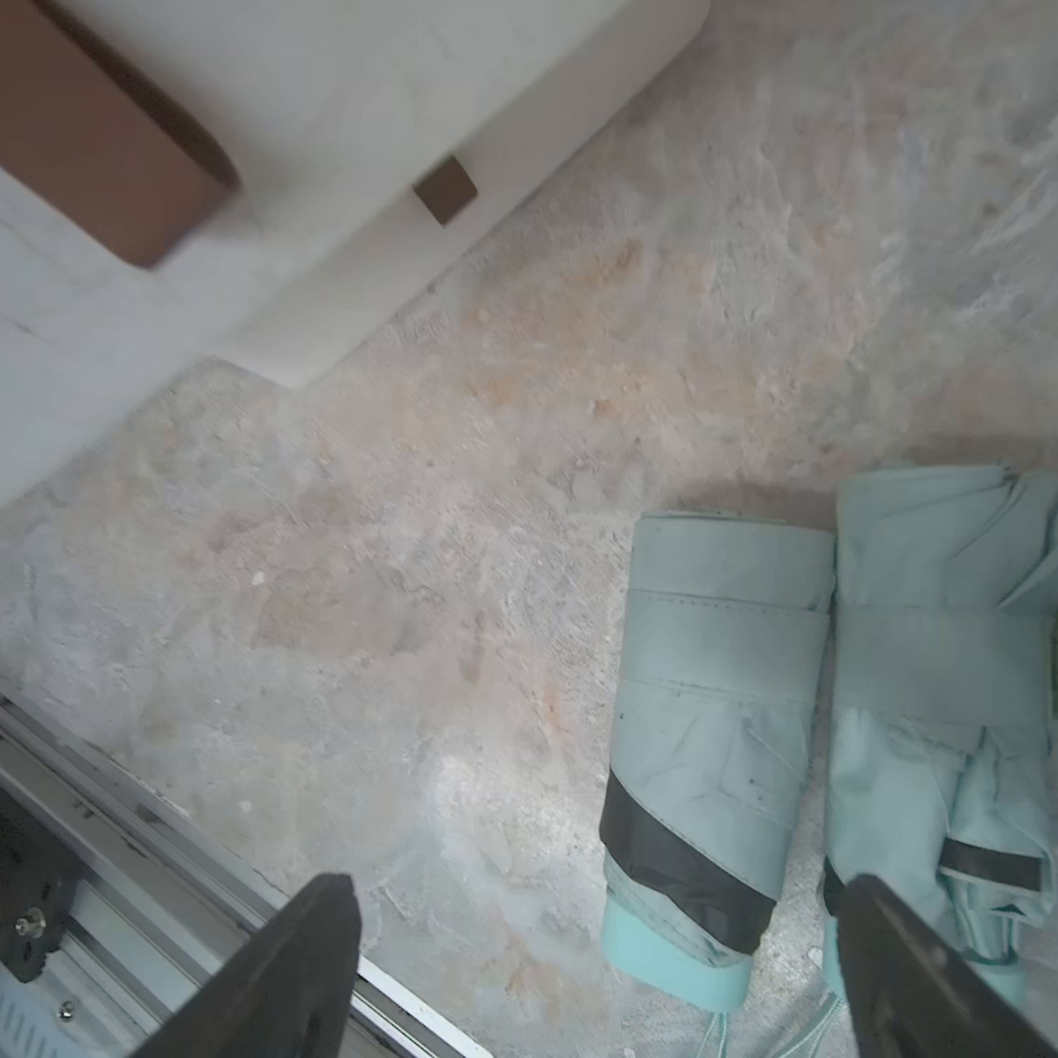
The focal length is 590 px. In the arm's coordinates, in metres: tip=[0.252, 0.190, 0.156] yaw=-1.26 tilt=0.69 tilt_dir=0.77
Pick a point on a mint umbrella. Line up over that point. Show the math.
Mint umbrella: pixel (718, 696)
Spot straight below the gripper: (712, 764)
Offset right in the picture ≈ 0.003 m
Offset up in the picture ≈ 0.021 m
Picture right, in the arm's axes = (cos(yaw), sin(yaw)) = (cos(-1.26), sin(-1.26)) = (0.306, -0.952)
Picture up, in the arm's axes = (-sin(yaw), cos(yaw)) = (0.952, 0.306)
Move = offset right × picture right + offset up × picture up = 0.003 × (0.306, -0.952) + 0.021 × (0.952, 0.306) = (0.021, 0.004) m
Goal = tip + move = (0.252, 0.190) + (0.021, 0.004) = (0.273, 0.194) m
Length of the move = √(0.021² + 0.004²) = 0.021 m
Lined up before the move (within 0.02 m)? 0.021 ≥ 0.02, so no
